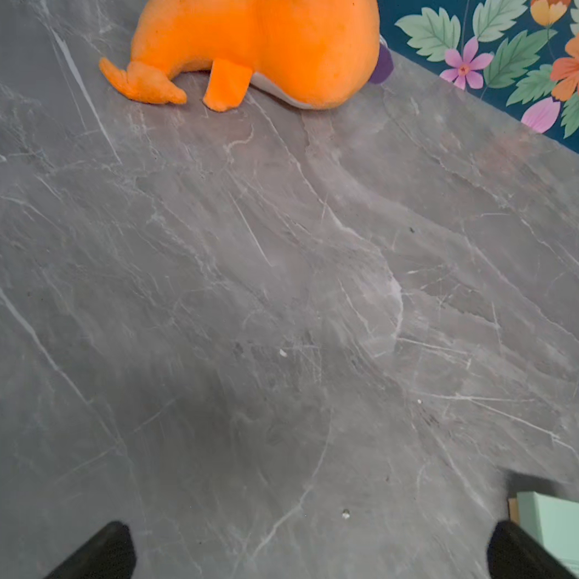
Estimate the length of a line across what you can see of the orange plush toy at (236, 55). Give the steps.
Physical size ≈ 19.8 cm
Opposite edges: (131, 55), (378, 55)
Size in pixels = 378 − 131 = 247 px
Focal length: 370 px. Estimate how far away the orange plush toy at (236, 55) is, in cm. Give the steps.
Depth = focal length × physical size ÷ size in pixels = 370 × 19.8 ÷ 247 = 29.7 cm
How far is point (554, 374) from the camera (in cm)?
32.5
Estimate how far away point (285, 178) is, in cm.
31.4
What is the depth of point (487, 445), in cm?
27.6
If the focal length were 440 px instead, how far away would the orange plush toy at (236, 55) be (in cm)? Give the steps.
Depth = focal length × physical size ÷ size in pixels = 440 × 19.8 ÷ 247 = 35.3 cm
